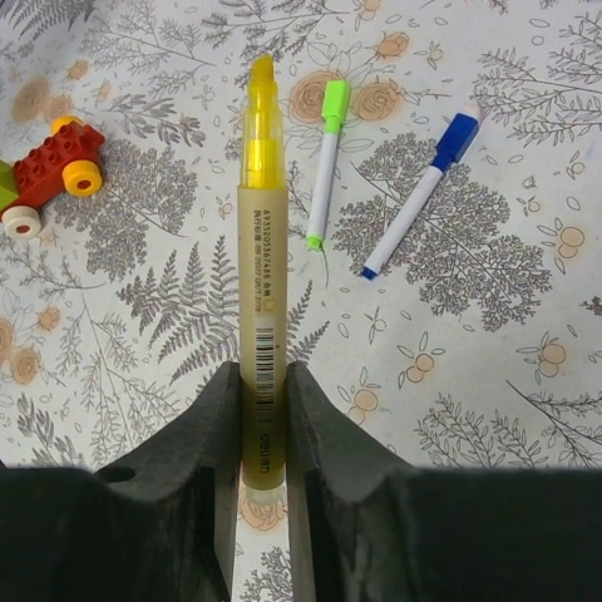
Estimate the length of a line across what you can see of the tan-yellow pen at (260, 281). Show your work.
Actual size ≈ 1.0 cm
Edges: (238, 281), (286, 281)
Size in pixels = 286 - 238 = 48 px
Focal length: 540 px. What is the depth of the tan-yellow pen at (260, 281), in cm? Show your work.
Distance from the camera = focal length × actual size / size in pixels = 540 × 1.0 / 48 = 11.2 cm
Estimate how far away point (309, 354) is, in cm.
31.2
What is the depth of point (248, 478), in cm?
13.3
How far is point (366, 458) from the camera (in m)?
0.08
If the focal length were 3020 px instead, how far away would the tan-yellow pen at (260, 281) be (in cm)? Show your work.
Distance from the camera = focal length × actual size / size in pixels = 3020 × 1.0 / 48 = 62.9 cm
